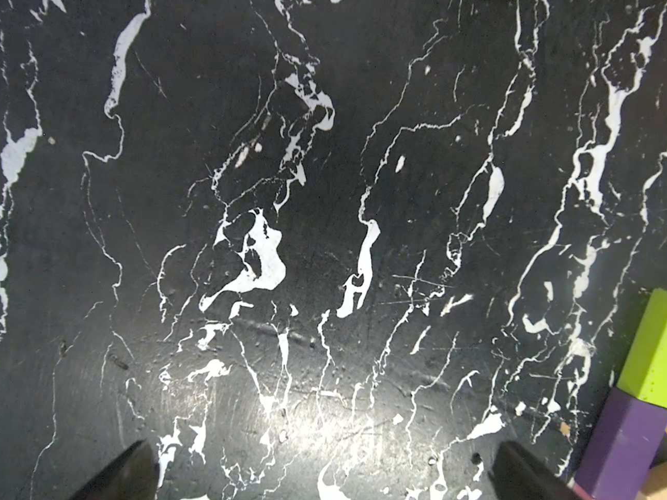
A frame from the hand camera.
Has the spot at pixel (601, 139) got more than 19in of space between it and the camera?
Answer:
No
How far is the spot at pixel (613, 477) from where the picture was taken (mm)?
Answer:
199
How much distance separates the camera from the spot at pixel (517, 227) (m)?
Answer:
0.196
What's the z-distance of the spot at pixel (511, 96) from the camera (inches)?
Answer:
7.5
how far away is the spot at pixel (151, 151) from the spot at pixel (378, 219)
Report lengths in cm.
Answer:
12.0
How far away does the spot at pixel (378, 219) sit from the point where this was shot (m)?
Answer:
0.188
